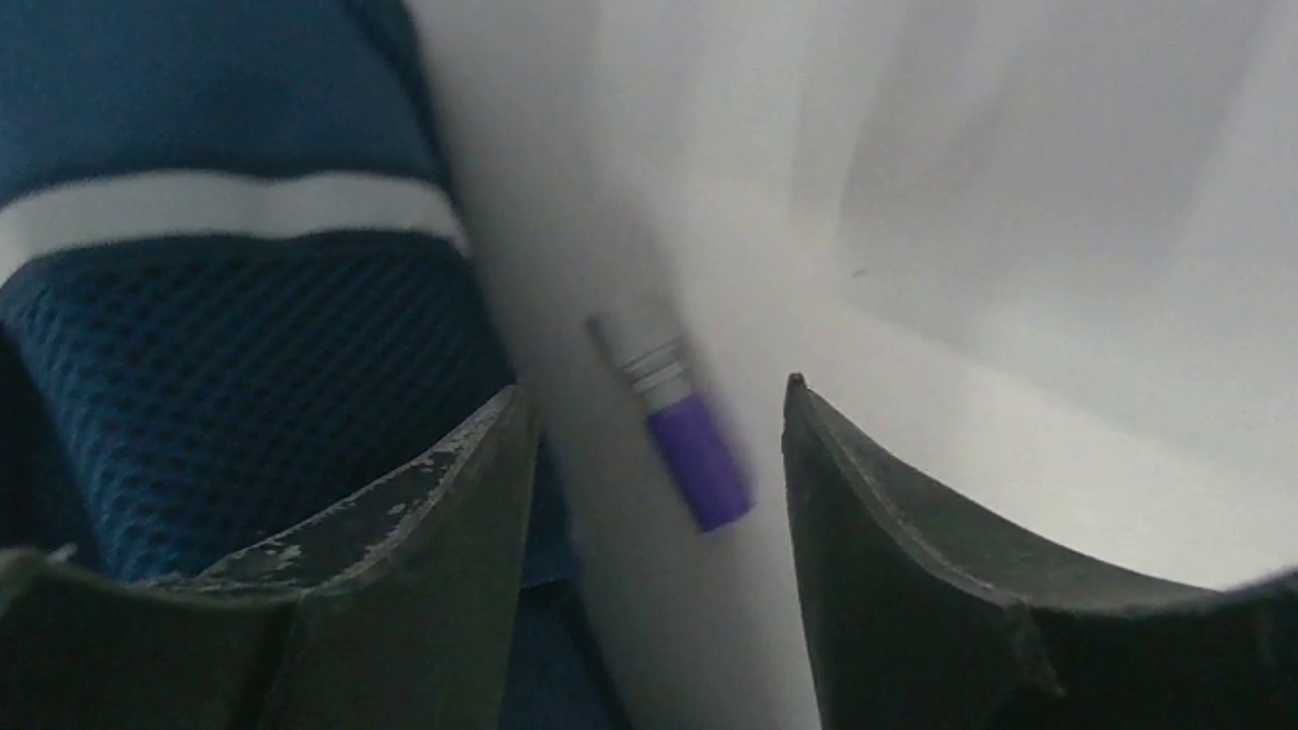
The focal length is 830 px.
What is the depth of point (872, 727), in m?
0.085
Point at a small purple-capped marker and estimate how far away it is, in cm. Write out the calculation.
Position in the image: (635, 332)
Endpoints: (622, 307), (739, 517)
Apparent size = √((739 − 622)² + (517 − 307)²) = 240 px
Physical size ≈ 5.6 cm
Distance = focal length × physical size / apparent size = 830 × 5.6 / 240 = 19.4 cm
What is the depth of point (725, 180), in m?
0.172
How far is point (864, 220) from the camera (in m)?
0.156
